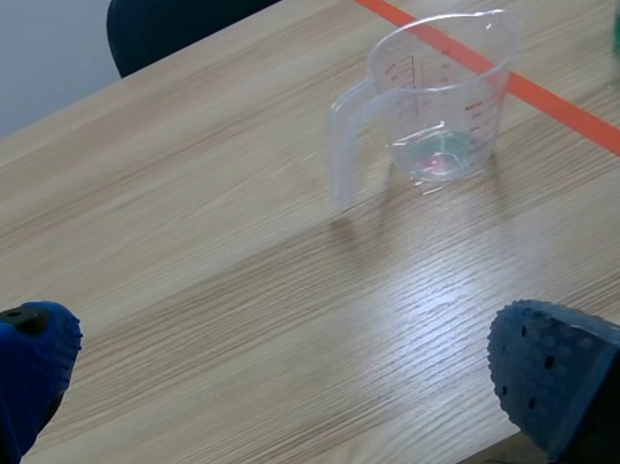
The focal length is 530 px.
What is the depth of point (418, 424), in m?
0.28
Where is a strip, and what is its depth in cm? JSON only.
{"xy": [595, 129], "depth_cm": 37.2}
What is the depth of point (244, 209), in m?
0.43
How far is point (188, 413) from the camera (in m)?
0.33
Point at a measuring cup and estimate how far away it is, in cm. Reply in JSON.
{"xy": [436, 73], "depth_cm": 38.9}
